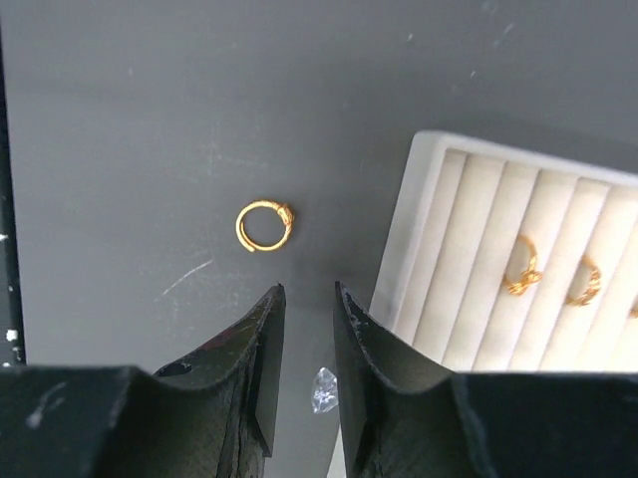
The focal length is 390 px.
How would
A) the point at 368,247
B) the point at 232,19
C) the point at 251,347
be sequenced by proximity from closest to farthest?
the point at 251,347
the point at 232,19
the point at 368,247

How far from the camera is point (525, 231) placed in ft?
0.512

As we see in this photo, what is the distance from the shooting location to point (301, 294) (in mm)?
171

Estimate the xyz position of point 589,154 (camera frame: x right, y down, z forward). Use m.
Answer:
(0.114, -0.037, 0.163)

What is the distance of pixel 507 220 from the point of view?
15.4 cm

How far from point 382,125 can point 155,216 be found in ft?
0.324

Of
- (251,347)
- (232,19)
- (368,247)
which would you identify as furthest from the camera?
(368,247)

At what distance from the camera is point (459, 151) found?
0.477ft

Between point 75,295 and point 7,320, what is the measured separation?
3.1 cm

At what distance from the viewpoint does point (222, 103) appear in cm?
14.9

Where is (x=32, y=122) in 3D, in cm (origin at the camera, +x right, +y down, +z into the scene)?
(-10.9, -4.6, 14.7)

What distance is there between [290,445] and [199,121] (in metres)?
0.157

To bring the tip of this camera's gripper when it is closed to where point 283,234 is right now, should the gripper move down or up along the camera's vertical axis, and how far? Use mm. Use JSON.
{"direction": "up", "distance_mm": 23}

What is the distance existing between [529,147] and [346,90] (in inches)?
3.14

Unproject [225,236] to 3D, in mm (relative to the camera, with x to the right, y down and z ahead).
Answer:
(-39, -2, 163)

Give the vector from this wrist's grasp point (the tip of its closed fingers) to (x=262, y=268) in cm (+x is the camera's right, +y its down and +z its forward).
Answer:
(-2.0, -0.9, 1.8)

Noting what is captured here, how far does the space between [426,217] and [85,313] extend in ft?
0.491

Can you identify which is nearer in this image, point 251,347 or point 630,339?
point 251,347

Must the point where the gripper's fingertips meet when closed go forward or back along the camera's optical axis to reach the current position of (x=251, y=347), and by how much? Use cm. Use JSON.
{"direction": "back", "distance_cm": 6.0}

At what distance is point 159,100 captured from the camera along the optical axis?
14.8cm

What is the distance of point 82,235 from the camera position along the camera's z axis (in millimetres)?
159

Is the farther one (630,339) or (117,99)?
(630,339)

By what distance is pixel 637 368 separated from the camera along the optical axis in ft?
0.570

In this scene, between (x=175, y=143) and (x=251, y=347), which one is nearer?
(x=251, y=347)

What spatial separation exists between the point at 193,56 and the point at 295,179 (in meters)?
0.059

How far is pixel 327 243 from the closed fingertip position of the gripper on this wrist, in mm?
27

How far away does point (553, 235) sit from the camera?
0.513 ft
